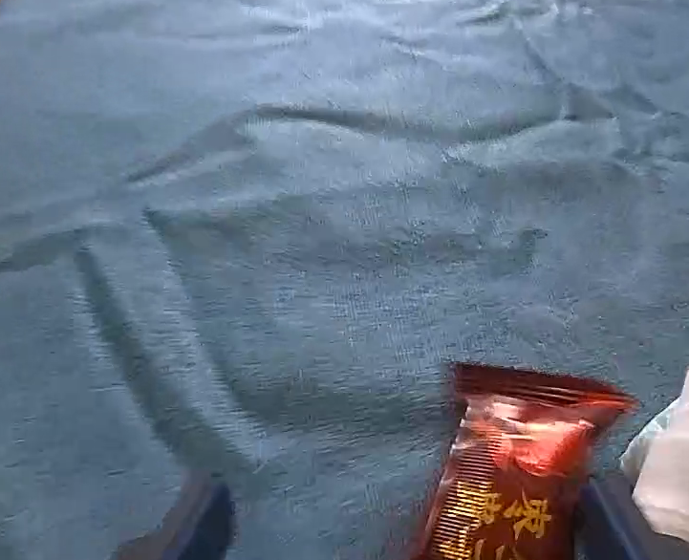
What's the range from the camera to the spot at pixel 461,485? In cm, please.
11.4
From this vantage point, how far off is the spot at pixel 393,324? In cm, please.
17.1
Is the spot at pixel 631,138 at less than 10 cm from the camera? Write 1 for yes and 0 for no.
0
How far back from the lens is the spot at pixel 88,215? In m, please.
0.206
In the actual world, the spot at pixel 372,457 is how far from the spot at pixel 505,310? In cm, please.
6.2
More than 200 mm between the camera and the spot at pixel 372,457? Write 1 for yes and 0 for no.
0
